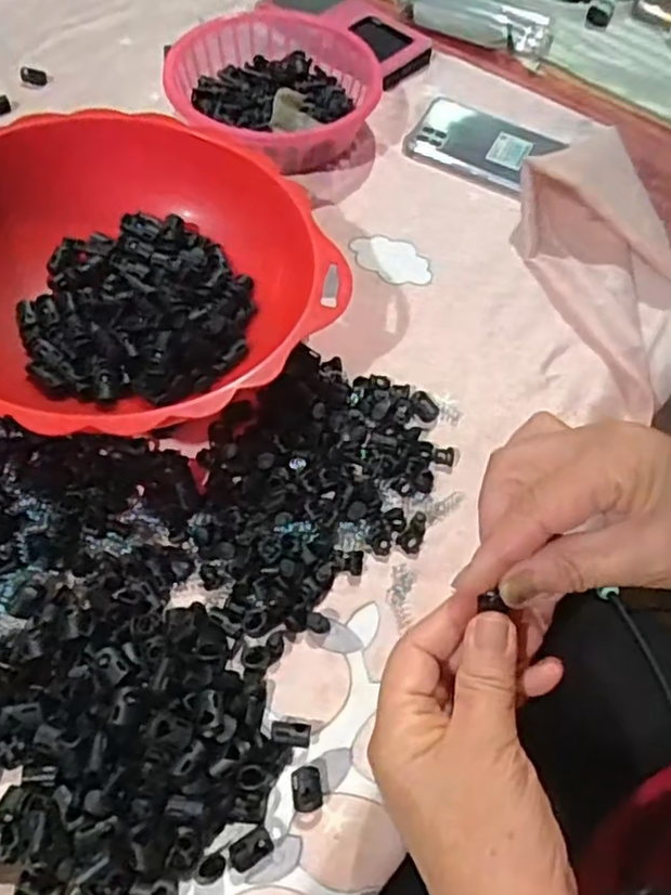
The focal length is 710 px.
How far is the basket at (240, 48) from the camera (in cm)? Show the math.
Endpoints: (172, 44), (357, 137)
Physical size ≈ 17.1 cm
Size in the image = √((357 - 172)² + (137 - 44)²) = 207 px
Distance = focal length × physical size / size in the image = 710 × 17.1 / 207 = 58.7 cm
